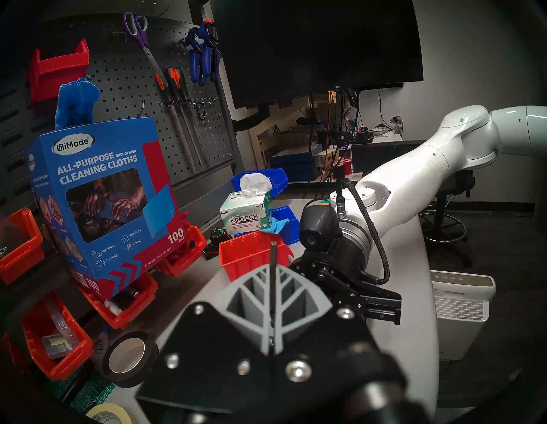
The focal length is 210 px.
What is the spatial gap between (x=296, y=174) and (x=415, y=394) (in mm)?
933

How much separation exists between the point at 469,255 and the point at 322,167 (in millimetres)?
1479

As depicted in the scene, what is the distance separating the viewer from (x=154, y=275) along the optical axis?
0.58 m

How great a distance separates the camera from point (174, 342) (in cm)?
6.3

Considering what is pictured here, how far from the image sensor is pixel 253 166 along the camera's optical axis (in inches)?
44.00

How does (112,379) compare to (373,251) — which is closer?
(112,379)

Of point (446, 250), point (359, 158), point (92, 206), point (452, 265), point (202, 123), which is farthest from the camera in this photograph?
point (446, 250)

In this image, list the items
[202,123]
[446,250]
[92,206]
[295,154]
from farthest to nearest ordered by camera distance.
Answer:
[446,250], [295,154], [202,123], [92,206]

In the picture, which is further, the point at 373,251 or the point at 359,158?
the point at 359,158

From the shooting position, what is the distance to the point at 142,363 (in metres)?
0.30

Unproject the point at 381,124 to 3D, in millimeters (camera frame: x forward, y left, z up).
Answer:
(1983, -1094, 897)

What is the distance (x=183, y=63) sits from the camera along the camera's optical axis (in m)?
0.59

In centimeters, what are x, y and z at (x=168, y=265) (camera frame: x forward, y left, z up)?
(38.7, 20.1, -10.2)

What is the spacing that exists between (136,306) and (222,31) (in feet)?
2.23

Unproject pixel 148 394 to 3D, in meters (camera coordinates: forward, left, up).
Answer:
(0.044, 0.034, -0.049)

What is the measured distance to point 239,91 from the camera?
55.5 cm

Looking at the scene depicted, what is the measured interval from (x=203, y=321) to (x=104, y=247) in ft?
0.91

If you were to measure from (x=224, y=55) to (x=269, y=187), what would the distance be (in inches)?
15.17

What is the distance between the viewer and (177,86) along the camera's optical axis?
550 mm

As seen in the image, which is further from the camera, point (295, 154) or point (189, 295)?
point (295, 154)

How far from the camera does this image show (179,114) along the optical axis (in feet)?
1.92

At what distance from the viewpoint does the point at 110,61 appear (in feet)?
1.30

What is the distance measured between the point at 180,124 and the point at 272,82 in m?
0.29
